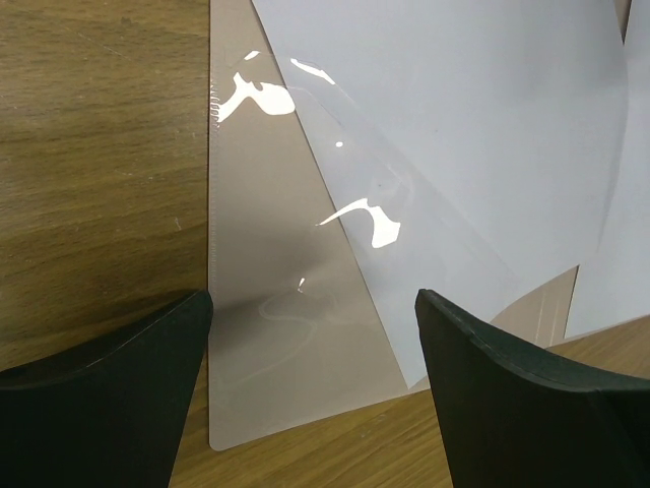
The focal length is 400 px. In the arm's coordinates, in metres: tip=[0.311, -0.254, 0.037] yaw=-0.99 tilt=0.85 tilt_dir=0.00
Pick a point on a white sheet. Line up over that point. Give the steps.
White sheet: at (612, 285)
Where the gripper would land: (282, 283)
Gap right in the image ≈ 0.303 m
Gap up in the image ≈ -0.048 m
Image right, in the arm's axes = (cos(yaw), sin(yaw)) = (cos(-0.99), sin(-0.99)) = (0.549, -0.836)
Image up, in the arm's axes = (-sin(yaw), cos(yaw)) = (0.836, 0.549)
Move = gap right × image right + gap up × image up = 0.303 × (0.549, -0.836) + (-0.048) × (0.836, 0.549) = (0.126, -0.280) m
Target = tip + move = (0.311, -0.254) + (0.126, -0.280) = (0.437, -0.534) m
Distance to move = √(0.126² + (-0.280)²) = 0.307 m
Lined up already (within 0.02 m)? 0.307 ≥ 0.02, so no
